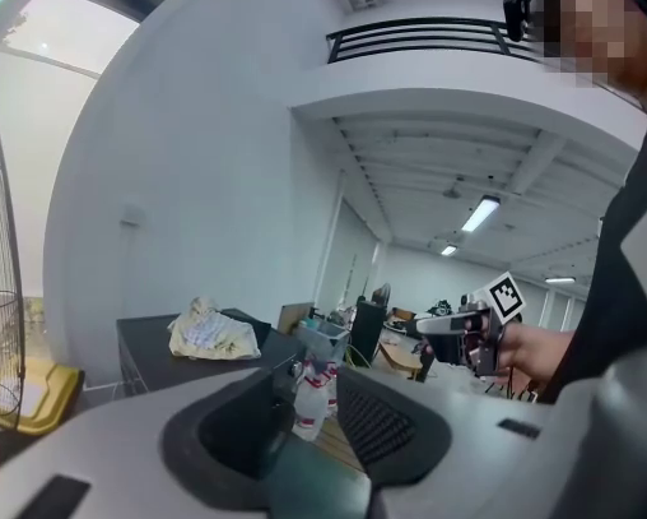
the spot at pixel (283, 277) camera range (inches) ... 68.6
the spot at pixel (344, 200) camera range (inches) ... 117.7
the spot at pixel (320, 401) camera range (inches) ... 44.1
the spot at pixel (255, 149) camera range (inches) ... 46.1
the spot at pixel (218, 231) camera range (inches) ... 41.8
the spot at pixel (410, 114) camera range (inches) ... 55.3
